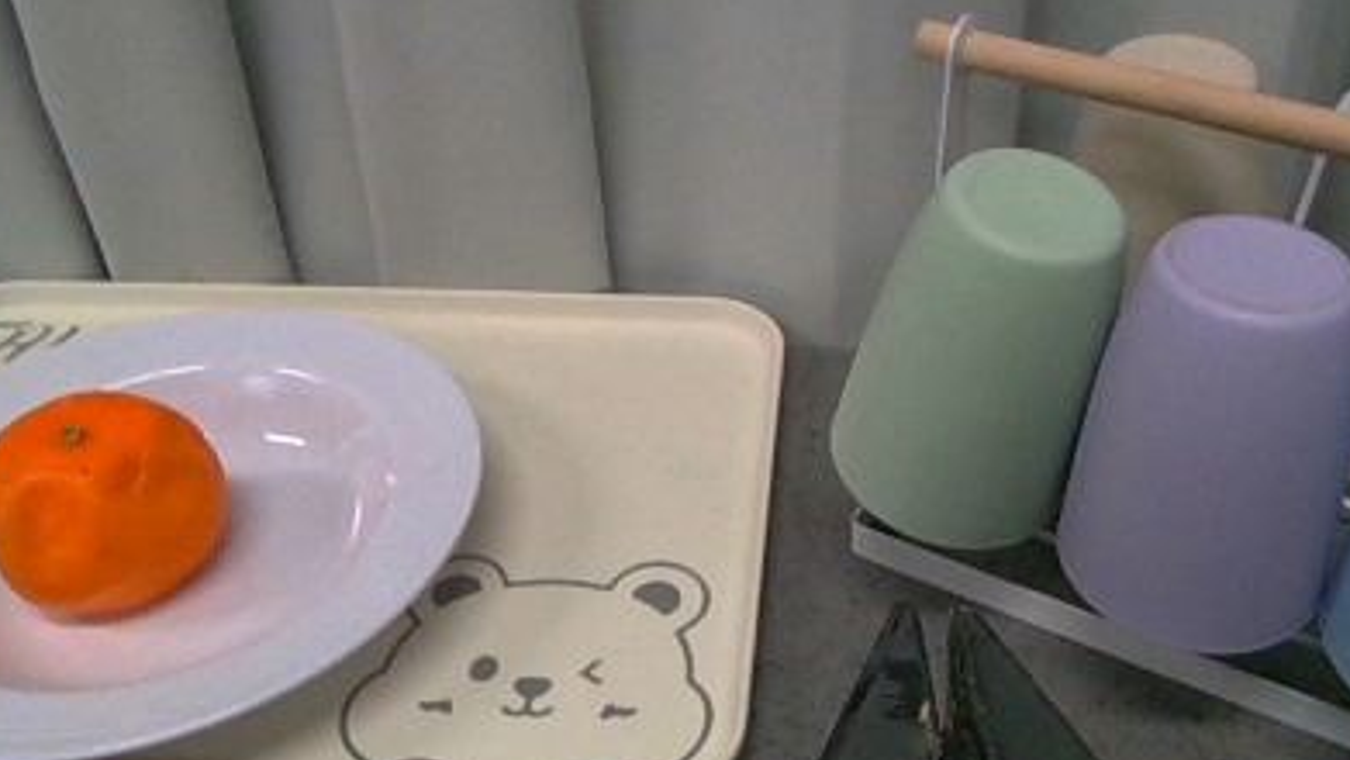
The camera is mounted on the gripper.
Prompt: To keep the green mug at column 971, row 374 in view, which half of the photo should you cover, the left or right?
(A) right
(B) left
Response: B

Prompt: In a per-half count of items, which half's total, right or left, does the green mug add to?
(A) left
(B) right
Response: B

